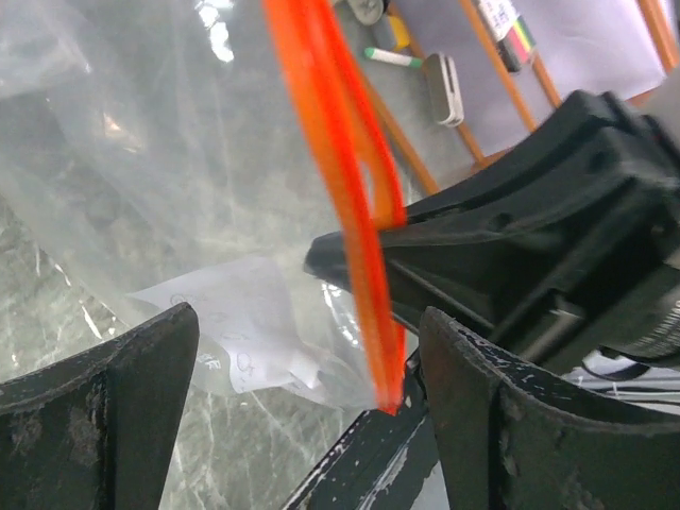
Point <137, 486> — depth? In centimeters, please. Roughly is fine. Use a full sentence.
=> Point <137, 486> is at a depth of 10 centimeters.
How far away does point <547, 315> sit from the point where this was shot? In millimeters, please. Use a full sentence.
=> Looking through the camera, point <547, 315> is about 157 millimeters away.
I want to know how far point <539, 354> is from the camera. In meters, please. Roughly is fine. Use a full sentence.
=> From the viewpoint of this photo, point <539, 354> is 0.17 meters away.
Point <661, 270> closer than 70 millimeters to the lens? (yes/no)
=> no
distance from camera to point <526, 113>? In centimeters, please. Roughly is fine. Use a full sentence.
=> Point <526, 113> has a depth from the camera of 54 centimeters.
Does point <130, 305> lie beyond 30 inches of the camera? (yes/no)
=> no
